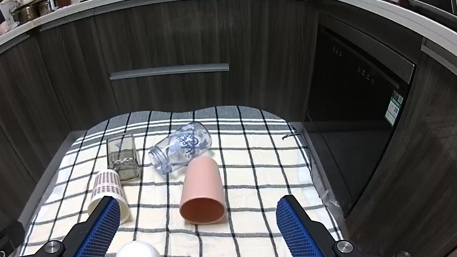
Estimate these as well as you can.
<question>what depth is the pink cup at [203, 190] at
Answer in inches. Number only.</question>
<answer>13.8</answer>
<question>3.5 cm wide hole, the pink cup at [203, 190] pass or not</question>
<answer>No.</answer>
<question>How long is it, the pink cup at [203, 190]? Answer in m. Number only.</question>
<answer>0.122</answer>
